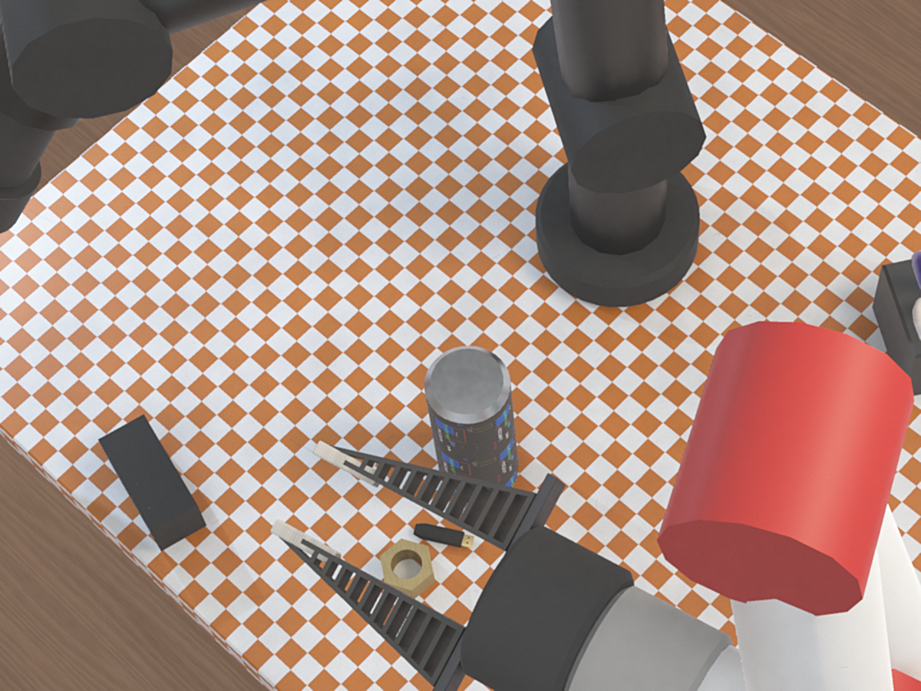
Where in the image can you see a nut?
(403, 553)

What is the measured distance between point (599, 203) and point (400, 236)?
0.177 metres

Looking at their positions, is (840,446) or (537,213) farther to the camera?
(537,213)

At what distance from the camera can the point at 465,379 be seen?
4.149 ft

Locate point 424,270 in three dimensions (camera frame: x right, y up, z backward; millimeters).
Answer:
(-26, 53, -1456)

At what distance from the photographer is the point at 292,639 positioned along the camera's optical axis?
52.59 inches

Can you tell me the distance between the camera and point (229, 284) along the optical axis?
146.1 cm

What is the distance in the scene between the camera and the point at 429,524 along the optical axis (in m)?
1.362

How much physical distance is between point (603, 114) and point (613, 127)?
11mm

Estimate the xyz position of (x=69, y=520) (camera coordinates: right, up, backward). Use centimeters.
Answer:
(-45.0, -20.2, -237.8)

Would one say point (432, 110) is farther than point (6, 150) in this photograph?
Yes

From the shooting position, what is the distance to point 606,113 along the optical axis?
4.084 ft

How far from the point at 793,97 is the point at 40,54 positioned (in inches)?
24.68

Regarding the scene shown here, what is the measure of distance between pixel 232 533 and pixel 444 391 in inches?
8.07

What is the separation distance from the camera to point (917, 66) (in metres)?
2.591

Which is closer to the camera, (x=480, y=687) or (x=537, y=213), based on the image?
(x=480, y=687)

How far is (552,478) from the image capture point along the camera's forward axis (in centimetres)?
102.6

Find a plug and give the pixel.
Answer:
[443, 535]

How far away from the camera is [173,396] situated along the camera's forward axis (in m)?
1.423
